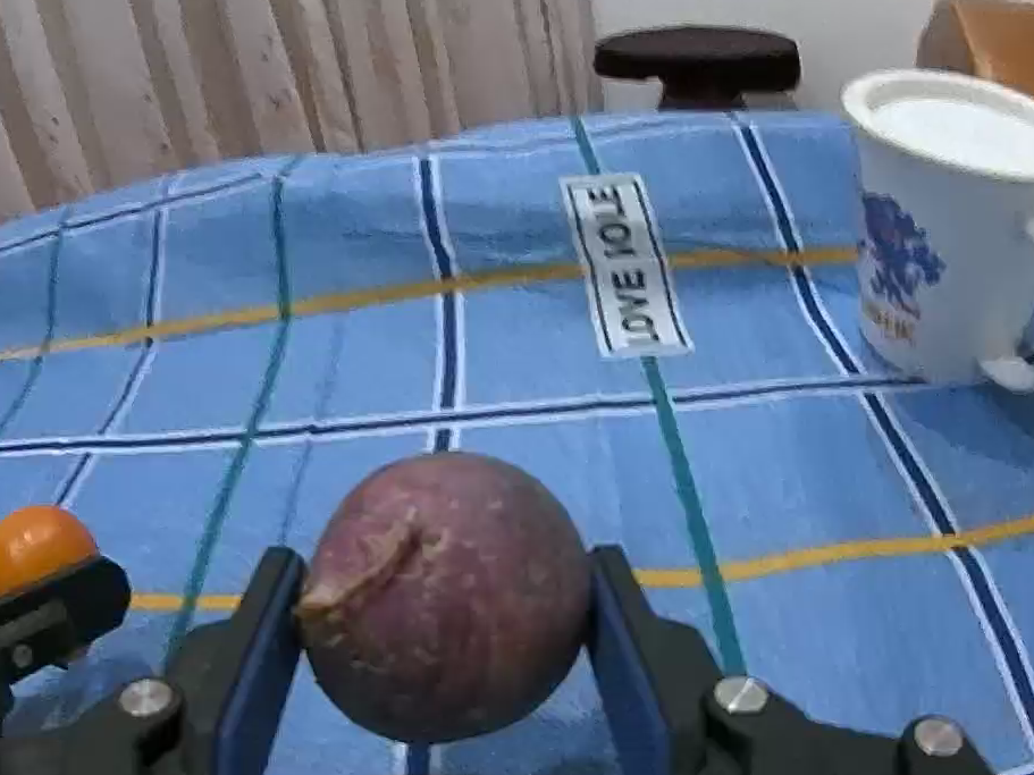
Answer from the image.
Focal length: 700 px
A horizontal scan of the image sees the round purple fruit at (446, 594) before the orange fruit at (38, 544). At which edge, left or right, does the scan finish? Left
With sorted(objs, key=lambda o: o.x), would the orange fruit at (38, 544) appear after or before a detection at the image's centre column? Before
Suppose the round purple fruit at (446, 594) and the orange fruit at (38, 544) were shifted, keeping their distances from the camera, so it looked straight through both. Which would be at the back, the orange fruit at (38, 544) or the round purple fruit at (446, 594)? The orange fruit
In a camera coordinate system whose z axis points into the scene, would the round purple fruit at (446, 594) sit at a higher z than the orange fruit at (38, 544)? No
